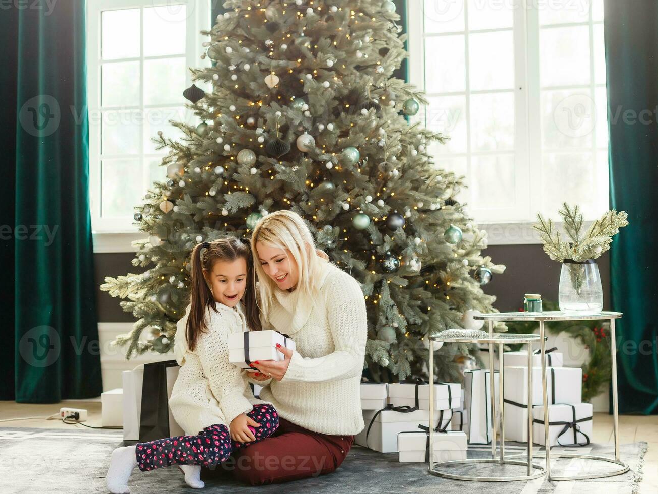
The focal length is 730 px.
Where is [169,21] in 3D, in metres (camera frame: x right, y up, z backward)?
(-0.94, 1.32, -4.30)

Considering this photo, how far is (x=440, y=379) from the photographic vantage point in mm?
2973

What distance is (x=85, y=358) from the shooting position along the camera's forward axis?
4.09 metres

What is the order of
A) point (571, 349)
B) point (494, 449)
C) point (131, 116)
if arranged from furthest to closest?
point (131, 116) > point (571, 349) > point (494, 449)

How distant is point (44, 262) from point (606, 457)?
120 inches

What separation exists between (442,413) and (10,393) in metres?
2.69

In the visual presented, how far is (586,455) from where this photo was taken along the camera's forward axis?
2548mm

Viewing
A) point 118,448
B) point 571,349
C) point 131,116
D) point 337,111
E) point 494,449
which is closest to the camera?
point 118,448

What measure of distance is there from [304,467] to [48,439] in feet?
4.41

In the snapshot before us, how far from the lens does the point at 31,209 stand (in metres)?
4.11

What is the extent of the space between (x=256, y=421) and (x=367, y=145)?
1227mm

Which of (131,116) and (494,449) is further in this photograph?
(131,116)

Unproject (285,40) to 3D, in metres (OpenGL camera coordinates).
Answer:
(-0.18, 0.84, -2.97)

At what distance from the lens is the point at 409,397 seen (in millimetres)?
2720

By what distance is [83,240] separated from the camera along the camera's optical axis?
410cm

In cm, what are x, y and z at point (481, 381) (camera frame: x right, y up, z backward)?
(60, -53, -284)

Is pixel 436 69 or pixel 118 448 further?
pixel 436 69

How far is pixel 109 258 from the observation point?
4176mm

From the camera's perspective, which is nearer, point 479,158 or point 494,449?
point 494,449

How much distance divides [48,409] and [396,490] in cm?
241

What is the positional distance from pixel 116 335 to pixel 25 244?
712 mm

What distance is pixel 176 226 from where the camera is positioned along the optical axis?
2973 millimetres

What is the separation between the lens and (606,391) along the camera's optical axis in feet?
11.6
